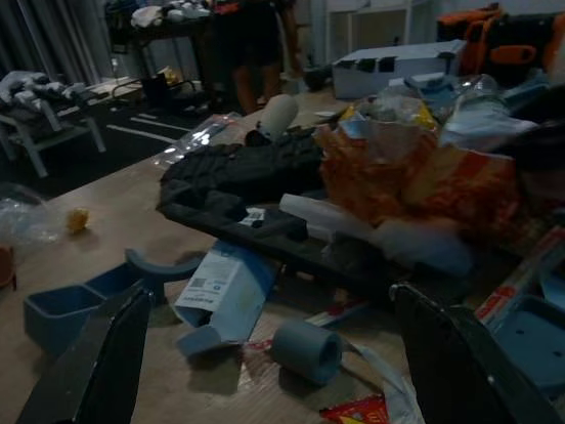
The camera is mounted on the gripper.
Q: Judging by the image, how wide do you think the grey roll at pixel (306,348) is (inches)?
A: approx. 1.6 in
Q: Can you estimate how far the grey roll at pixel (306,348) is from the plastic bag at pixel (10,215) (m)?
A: approx. 0.369 m
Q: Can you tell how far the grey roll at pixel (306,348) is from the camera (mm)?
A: approx. 228 mm
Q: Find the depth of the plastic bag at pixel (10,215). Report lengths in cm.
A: approx. 44.5 cm
